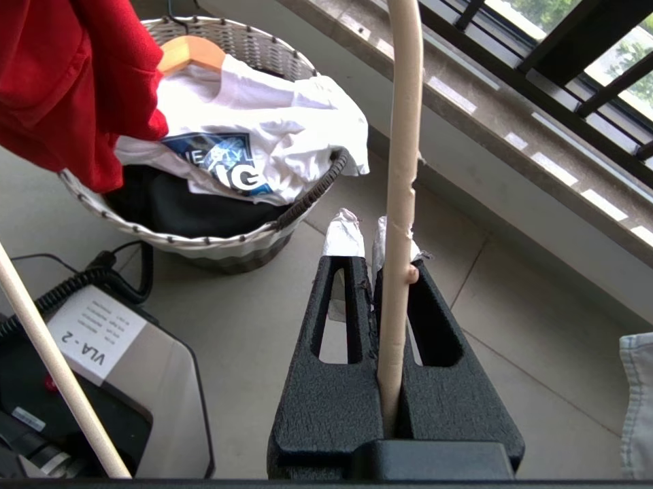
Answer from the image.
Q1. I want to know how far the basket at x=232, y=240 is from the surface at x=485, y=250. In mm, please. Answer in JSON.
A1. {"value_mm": 680}

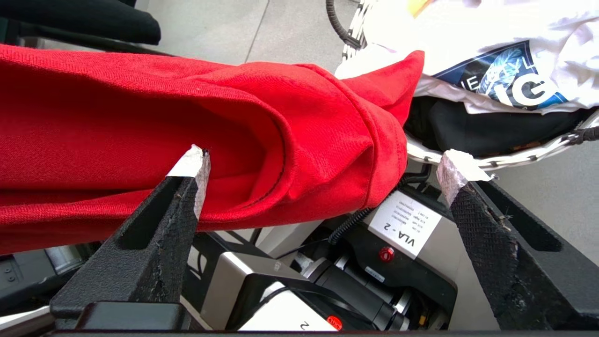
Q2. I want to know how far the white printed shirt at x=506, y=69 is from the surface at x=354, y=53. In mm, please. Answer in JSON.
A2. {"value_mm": 228}

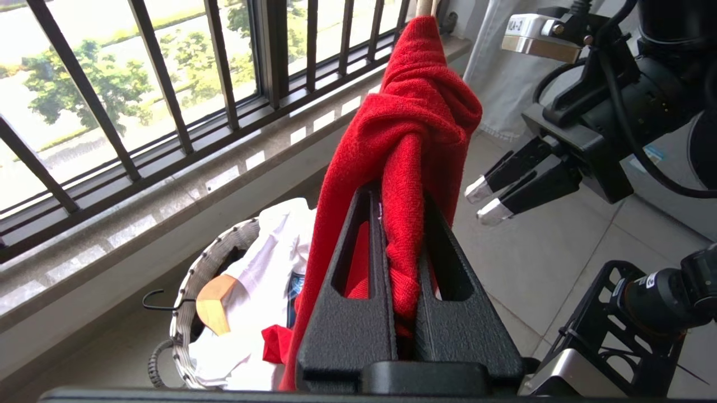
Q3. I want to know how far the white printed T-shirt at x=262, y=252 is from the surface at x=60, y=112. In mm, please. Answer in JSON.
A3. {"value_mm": 429}

